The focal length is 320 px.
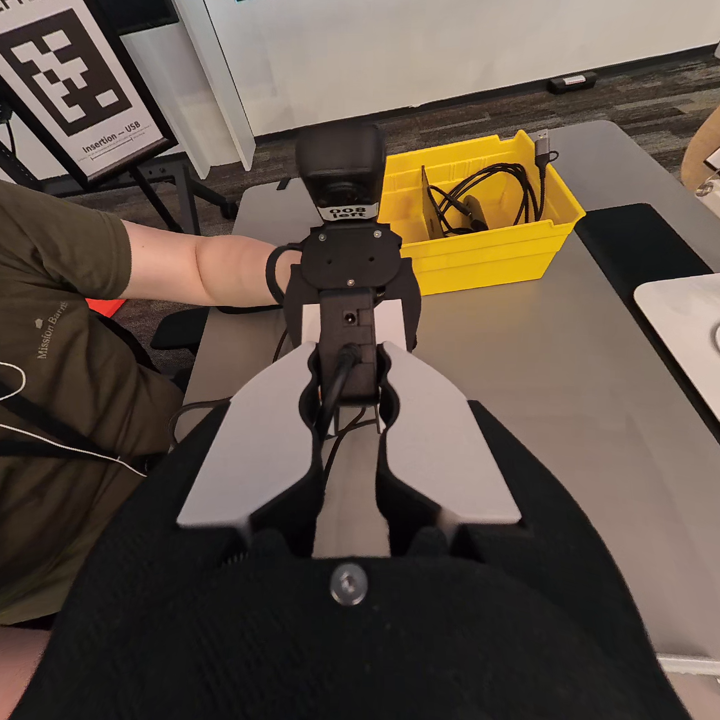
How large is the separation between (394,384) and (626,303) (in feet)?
1.471

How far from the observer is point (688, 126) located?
1.855 m

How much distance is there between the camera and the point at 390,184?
512 millimetres

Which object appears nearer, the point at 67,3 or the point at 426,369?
the point at 426,369

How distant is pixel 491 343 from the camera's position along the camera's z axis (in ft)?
1.309

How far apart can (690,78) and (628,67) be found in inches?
15.32

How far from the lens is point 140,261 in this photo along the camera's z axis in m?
0.393

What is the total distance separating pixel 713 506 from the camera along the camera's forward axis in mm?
278

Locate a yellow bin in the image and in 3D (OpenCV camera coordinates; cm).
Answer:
(487, 256), at (15.6, -12.8, 39.5)

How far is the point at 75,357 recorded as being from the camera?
36.1 cm

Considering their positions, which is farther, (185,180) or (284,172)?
(284,172)

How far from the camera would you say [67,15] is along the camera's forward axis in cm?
57.4

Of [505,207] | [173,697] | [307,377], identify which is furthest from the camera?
[505,207]

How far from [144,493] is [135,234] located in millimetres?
444

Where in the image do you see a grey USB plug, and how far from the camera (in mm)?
[543,148], 406 mm

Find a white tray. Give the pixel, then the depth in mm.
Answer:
(682, 313), 379 mm

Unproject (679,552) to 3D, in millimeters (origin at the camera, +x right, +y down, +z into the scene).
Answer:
(263, 159, 264)

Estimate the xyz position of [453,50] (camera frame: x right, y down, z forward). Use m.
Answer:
(0.637, -2.111, 2.193)

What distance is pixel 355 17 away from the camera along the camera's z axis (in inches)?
80.20

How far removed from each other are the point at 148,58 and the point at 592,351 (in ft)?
9.428
